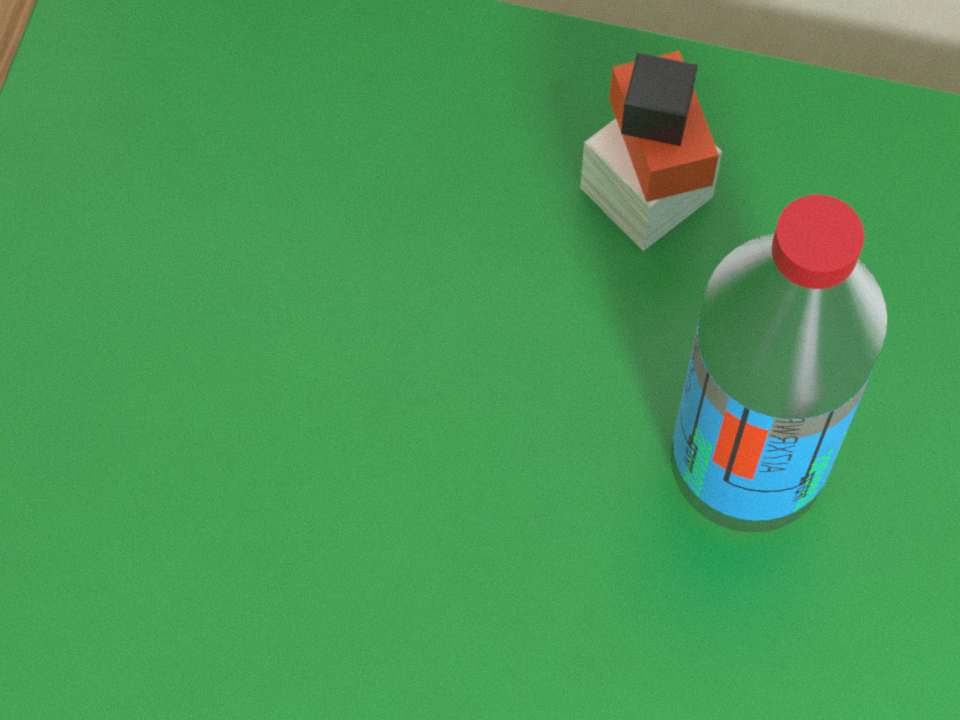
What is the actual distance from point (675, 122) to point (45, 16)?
0.324 metres

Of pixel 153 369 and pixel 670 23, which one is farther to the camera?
pixel 670 23

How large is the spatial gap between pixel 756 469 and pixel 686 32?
357mm

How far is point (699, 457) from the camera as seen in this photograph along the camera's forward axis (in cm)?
83.5

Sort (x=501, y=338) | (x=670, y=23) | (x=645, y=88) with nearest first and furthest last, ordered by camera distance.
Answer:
(x=645, y=88) → (x=501, y=338) → (x=670, y=23)

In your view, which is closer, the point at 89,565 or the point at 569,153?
the point at 89,565

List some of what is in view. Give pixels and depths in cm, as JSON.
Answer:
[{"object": "block", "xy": [658, 99], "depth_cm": 85.4}]

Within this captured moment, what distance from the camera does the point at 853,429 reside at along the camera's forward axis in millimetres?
896

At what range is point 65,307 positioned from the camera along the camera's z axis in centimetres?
92.1

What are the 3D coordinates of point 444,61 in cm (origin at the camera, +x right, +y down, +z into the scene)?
(-1.7, -14.2, 97.5)

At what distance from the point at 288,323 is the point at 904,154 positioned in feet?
0.969

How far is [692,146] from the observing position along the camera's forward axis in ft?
2.871

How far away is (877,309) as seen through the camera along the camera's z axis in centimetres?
74.9

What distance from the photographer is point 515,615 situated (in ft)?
2.824

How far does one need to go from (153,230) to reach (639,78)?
23.7 cm

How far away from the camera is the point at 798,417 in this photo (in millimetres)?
763

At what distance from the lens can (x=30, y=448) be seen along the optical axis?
892 mm

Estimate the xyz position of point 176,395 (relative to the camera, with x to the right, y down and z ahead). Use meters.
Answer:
(-0.133, 0.016, 0.903)
